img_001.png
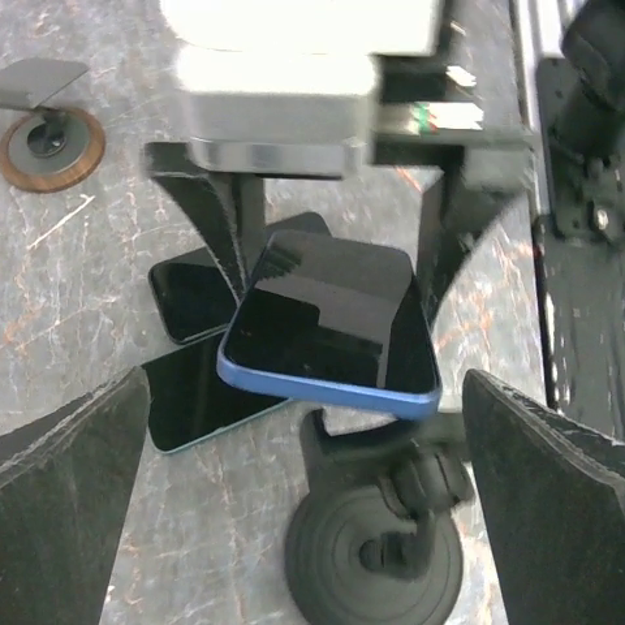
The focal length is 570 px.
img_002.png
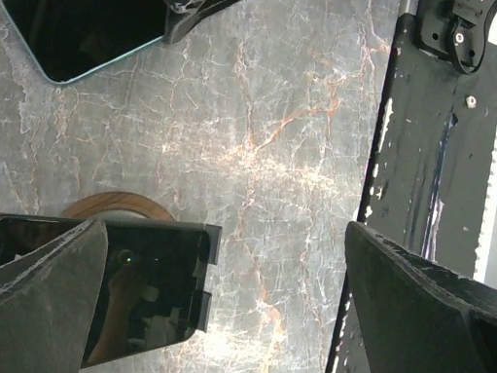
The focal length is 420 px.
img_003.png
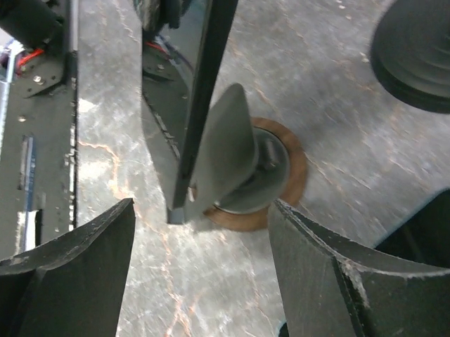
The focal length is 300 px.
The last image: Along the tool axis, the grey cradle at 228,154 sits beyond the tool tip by 1.8 inches.
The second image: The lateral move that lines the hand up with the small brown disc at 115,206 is 2.8 inches to the left.
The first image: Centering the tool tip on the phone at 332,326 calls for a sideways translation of 0.4 inches to the right.
